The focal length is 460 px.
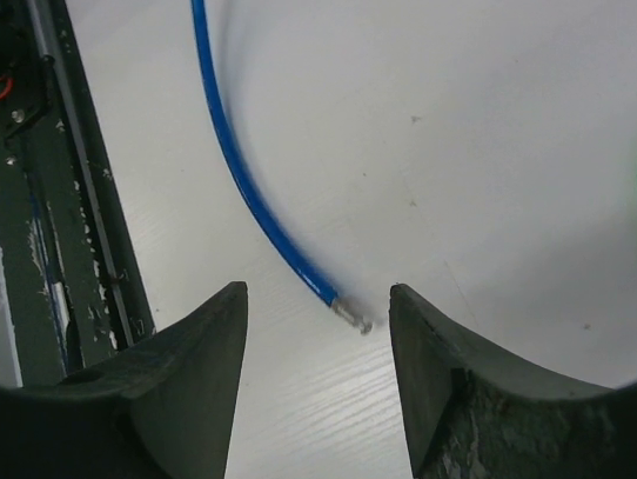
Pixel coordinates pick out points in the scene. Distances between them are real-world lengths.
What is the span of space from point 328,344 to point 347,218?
9.1 centimetres

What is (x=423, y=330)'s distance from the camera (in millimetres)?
103

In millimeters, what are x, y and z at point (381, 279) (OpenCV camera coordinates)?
(43, 27, 317)

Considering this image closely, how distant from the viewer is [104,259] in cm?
43.4

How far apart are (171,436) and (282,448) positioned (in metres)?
0.276

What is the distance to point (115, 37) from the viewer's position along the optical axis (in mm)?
470

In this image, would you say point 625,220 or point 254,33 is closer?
point 625,220

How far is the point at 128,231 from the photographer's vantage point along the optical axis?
16.48 inches

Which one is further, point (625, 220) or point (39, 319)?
point (39, 319)

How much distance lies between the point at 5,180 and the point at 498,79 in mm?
503

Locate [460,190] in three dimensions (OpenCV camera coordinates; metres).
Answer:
(0.094, -0.033, 0.306)

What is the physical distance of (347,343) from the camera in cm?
32.0

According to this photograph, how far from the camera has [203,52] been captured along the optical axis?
1.314 ft

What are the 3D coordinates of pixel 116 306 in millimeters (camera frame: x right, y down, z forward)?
(-185, 62, 422)

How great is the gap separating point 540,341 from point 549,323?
1.3 cm

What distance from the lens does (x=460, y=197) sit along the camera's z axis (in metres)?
0.305

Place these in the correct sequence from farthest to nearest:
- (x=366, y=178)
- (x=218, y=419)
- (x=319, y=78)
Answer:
(x=319, y=78), (x=366, y=178), (x=218, y=419)

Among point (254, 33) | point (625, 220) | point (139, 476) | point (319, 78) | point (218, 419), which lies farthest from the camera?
point (254, 33)

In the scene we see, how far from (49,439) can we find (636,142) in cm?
31.9

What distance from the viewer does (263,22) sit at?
39.4 cm

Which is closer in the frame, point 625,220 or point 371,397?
point 625,220

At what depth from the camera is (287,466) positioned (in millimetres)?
323

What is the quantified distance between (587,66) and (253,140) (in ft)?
0.797
